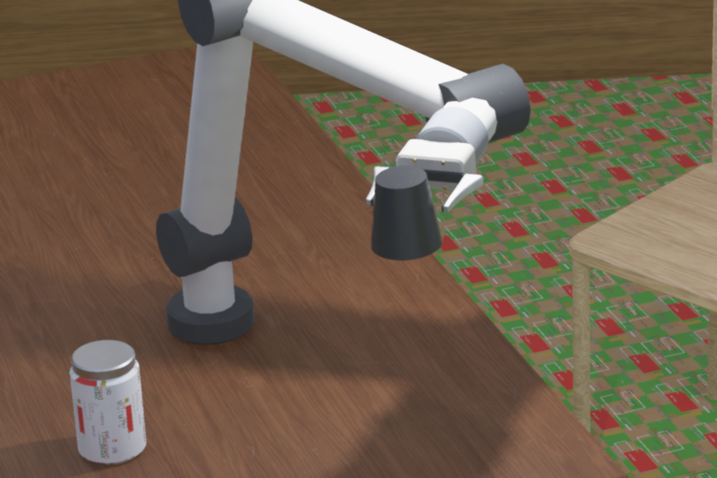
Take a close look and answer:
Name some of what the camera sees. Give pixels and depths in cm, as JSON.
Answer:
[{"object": "jar", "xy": [107, 402], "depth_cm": 295.1}]

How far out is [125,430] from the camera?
9.761ft

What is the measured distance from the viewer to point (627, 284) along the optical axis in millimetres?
4945

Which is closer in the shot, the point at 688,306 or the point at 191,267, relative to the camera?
the point at 191,267

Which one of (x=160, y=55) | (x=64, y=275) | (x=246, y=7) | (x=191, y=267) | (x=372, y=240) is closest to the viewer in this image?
(x=372, y=240)

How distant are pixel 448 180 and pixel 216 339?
536 mm

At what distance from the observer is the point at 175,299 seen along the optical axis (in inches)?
129.65

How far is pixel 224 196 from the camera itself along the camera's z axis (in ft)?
10.374

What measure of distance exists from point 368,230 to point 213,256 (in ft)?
1.241

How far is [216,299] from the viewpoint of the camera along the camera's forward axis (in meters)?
3.247

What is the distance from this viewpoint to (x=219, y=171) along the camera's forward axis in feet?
10.266

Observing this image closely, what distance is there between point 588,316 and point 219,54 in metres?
1.311

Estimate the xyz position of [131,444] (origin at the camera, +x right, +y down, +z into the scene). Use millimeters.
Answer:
(-270, 243, 2988)

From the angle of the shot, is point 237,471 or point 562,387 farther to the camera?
point 562,387

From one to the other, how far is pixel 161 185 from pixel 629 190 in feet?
6.064

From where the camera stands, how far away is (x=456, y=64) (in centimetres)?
584.8

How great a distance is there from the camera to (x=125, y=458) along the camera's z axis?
299.0 cm

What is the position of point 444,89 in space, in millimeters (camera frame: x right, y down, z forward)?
(100, -175, 2950)
